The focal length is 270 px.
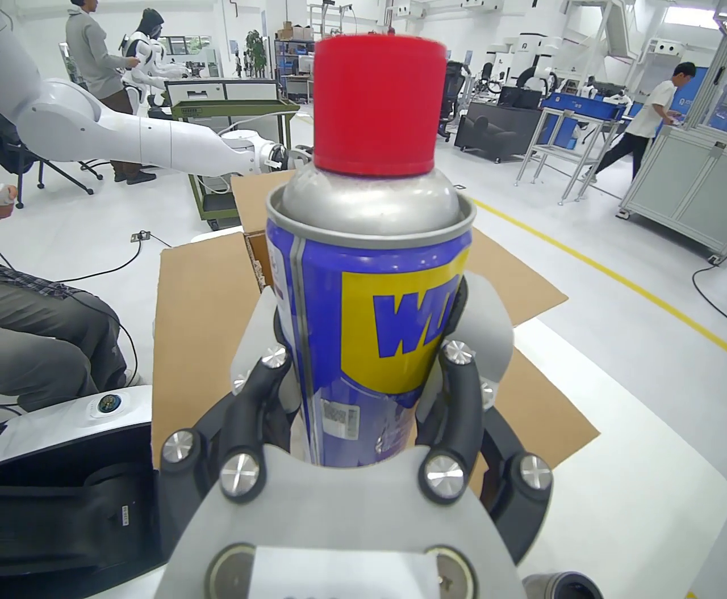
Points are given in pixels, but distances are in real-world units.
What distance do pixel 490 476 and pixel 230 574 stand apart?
0.070 meters

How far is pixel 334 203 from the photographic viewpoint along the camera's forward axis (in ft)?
0.220

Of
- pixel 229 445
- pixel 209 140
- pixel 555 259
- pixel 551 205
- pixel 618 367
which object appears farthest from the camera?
pixel 551 205

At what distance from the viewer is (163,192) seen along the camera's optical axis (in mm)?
2272

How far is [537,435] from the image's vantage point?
0.707ft

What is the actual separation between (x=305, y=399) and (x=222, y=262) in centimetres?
32.8

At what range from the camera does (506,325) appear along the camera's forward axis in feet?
0.293

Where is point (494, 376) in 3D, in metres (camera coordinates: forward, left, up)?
(0.086, -0.045, -0.028)

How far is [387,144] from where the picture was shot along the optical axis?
0.065 metres

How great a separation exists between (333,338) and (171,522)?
59 millimetres

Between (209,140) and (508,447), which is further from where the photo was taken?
(209,140)

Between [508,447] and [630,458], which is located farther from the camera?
[630,458]

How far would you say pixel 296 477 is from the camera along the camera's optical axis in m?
0.058

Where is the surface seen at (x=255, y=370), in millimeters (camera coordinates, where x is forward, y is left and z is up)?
(86, 32, -25)

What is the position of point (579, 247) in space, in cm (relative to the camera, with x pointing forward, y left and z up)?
(201.0, -174.8, 34.5)

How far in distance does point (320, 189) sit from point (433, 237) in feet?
0.103

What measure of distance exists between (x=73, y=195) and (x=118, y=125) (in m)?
2.714

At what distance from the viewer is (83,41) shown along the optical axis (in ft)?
5.469

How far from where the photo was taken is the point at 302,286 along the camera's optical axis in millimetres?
74

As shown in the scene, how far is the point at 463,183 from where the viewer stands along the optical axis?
2819 millimetres

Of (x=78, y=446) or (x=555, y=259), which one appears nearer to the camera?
(x=78, y=446)

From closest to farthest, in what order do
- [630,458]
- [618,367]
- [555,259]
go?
1. [630,458]
2. [618,367]
3. [555,259]

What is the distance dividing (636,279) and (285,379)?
2602 millimetres
